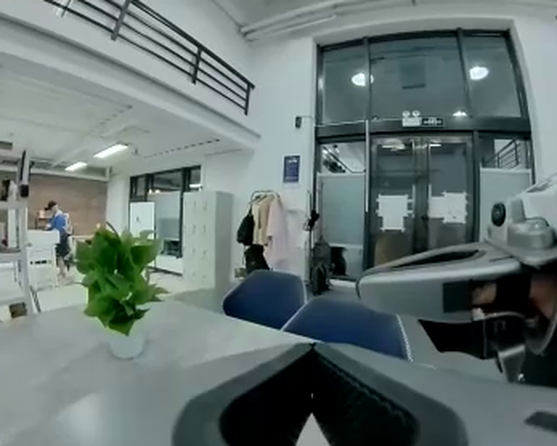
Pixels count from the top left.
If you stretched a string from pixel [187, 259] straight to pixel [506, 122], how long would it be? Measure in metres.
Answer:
Straight line: 6.08 metres.
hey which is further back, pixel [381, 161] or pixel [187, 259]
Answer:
I think pixel [187, 259].
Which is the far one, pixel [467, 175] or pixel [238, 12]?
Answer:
Pixel [238, 12] is farther.
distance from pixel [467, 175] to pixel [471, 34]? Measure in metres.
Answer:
Around 2.64 metres.
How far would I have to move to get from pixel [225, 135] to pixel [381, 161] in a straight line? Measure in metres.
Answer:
Around 2.54 metres.
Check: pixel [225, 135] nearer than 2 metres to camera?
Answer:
no
